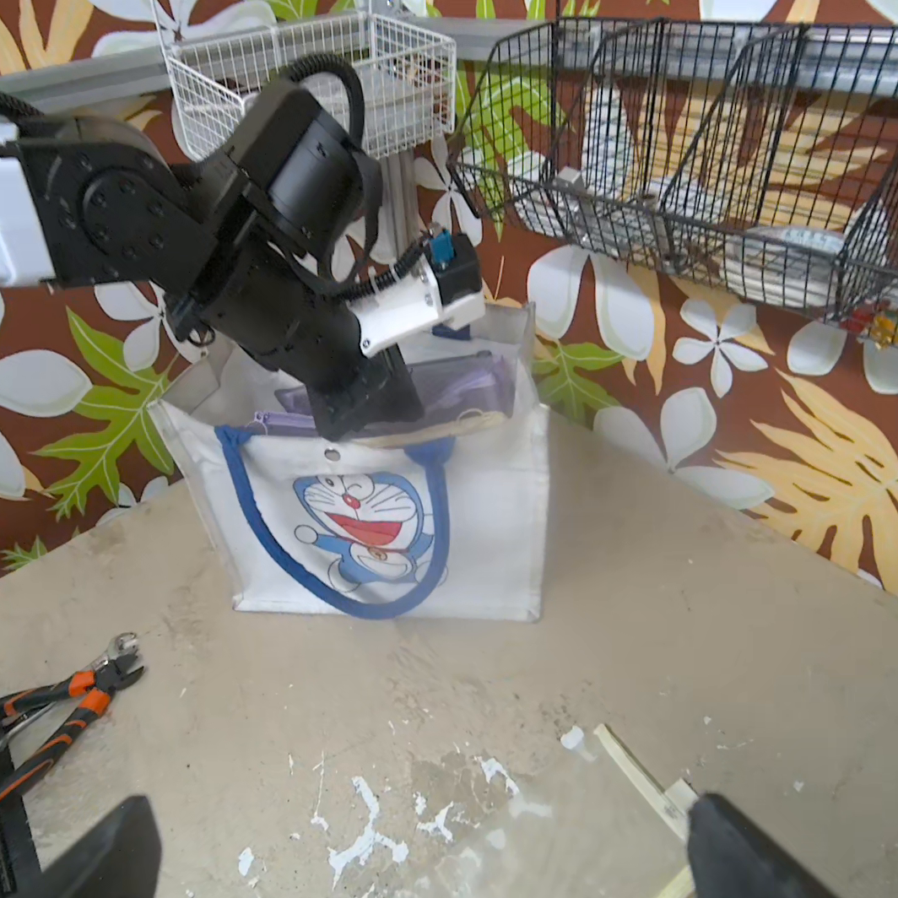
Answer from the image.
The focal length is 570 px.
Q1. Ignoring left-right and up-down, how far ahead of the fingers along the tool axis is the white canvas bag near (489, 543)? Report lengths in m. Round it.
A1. Around 0.37 m.

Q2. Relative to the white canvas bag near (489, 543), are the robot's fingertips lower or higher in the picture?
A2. Lower.

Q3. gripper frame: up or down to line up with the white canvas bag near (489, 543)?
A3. Down.

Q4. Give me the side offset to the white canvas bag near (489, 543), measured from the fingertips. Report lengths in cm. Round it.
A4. 6 cm right.

